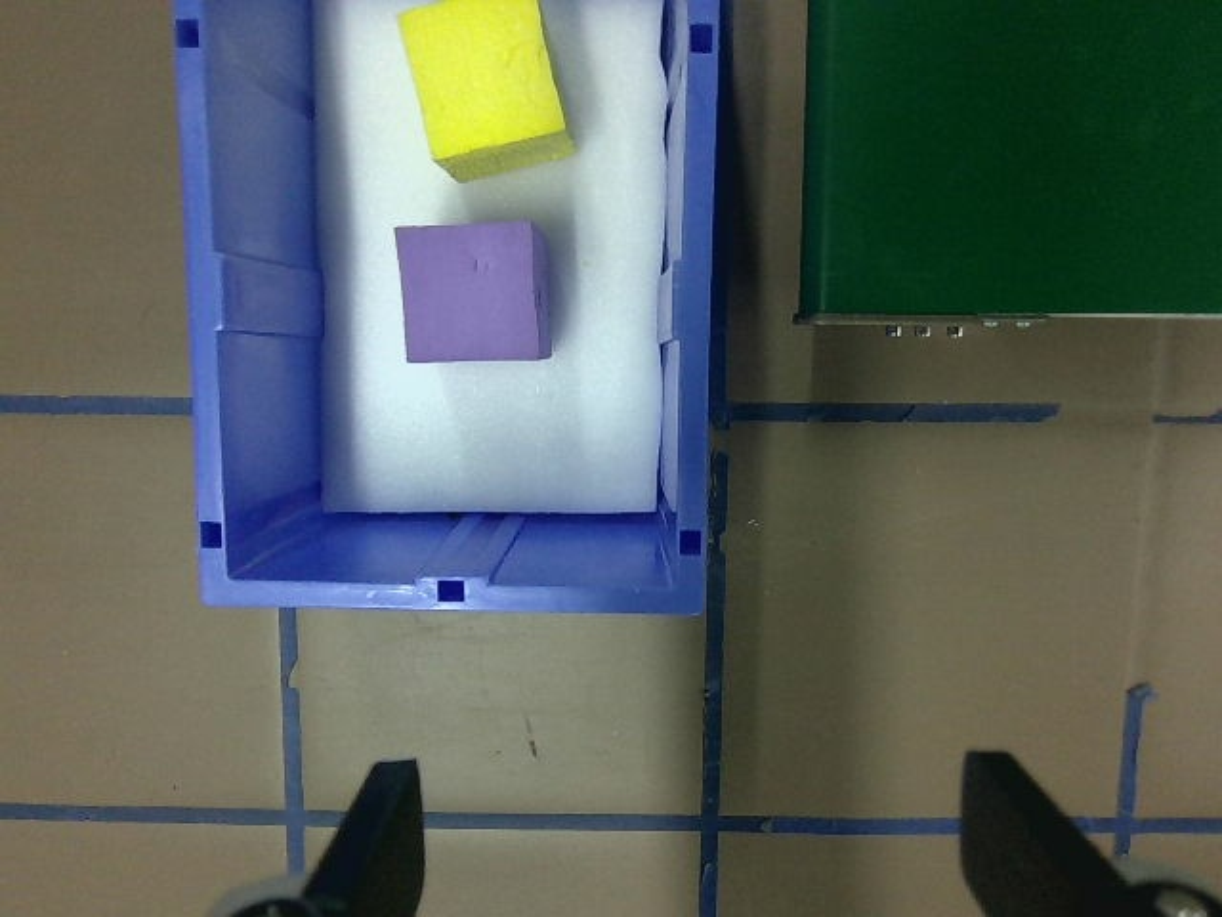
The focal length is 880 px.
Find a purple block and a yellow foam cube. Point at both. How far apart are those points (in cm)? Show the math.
Purple block: pixel (478, 276), depth: about 38.3 cm
Yellow foam cube: pixel (478, 52), depth: about 37.1 cm
Difference in the image plane: about 9.2 cm
Depth difference = 38.3 - 37.1 = 1.2 cm
Distance = sqrt(difference in the image plane^2 + depth difference^2) = sqrt(9.2^2 + 1.2^2) = 9.3 cm
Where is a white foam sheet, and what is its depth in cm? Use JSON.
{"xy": [554, 434], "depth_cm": 45.1}
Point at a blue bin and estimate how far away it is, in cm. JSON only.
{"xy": [273, 549], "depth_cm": 39.5}
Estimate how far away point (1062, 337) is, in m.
0.472
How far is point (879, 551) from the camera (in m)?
0.490
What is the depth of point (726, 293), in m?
0.473
